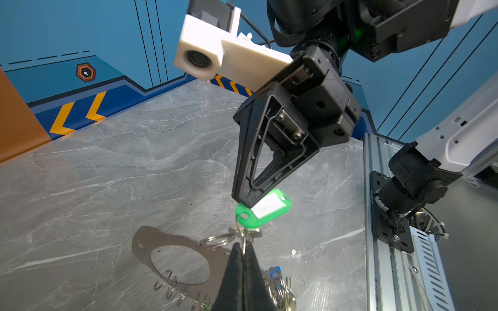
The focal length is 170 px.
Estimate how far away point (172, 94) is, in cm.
65.5
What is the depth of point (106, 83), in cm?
51.0
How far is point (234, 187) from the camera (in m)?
0.135
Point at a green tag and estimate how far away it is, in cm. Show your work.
Location: (274, 205)
Opposite edges: (237, 220), (289, 198)
Apparent span = sqrt((289 - 237)^2 + (220 - 198)^2) = 56 px
Actual span: about 4.5 cm
Depth = focal length * actual span / apparent span = 170 * 4.5 / 56 = 13.7 cm
